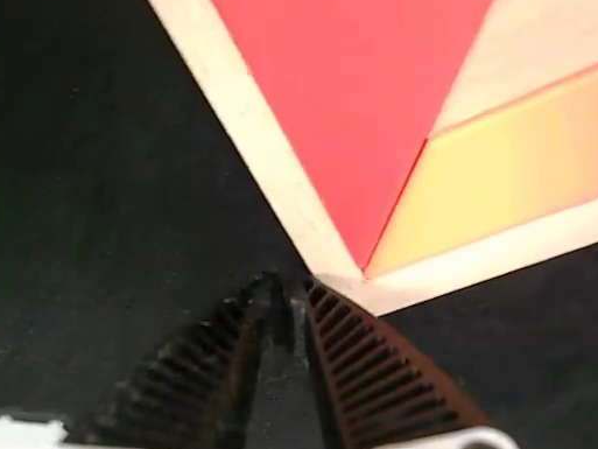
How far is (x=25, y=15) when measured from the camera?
0.100 metres

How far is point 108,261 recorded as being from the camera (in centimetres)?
12.7

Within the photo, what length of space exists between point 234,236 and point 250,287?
12 millimetres

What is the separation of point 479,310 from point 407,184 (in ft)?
0.146

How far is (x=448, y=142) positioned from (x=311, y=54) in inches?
1.26

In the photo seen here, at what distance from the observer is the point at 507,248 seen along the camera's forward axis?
4.64 inches

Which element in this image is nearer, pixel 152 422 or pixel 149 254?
pixel 152 422

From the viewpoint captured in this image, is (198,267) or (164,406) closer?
(164,406)

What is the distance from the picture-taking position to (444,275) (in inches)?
4.80

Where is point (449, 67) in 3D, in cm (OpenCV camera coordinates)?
(2.8, -2.9, 9.6)

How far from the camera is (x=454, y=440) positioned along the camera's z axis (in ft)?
0.257

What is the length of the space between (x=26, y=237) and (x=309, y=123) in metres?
0.072

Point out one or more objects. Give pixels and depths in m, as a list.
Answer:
- red triangle [345,50]: 0.095 m

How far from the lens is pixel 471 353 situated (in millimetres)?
139

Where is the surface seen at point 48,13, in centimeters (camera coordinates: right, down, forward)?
(-4.6, -3.9, 9.9)

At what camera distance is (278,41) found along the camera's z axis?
9.5 cm

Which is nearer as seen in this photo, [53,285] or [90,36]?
[90,36]

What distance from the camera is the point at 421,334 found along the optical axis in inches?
5.38
